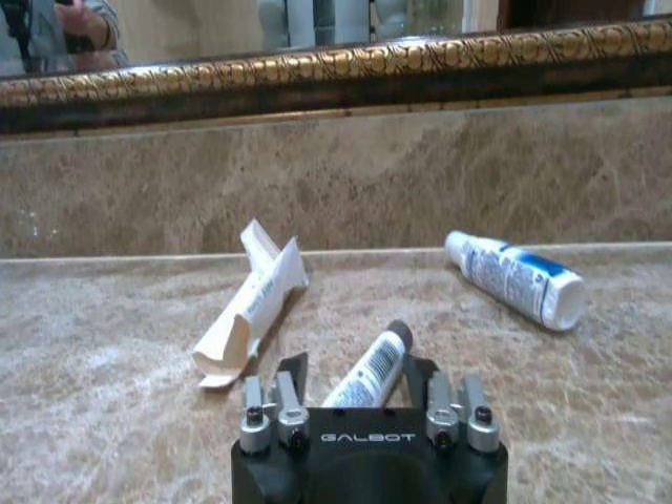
The actual distance between the flat white packet located at column 251, row 305 and pixel column 382, row 292 is close to 14.2 centimetres.
The actual distance between the dark cap located at column 400, row 333 and pixel column 194, row 356 is close to 14.6 centimetres.
The actual distance between pixel column 232, row 437 and pixel column 22, row 434 is close to 13.5 centimetres.
The actual distance between pixel column 616, row 205 and pixel column 170, row 235 is close to 54.5 centimetres.
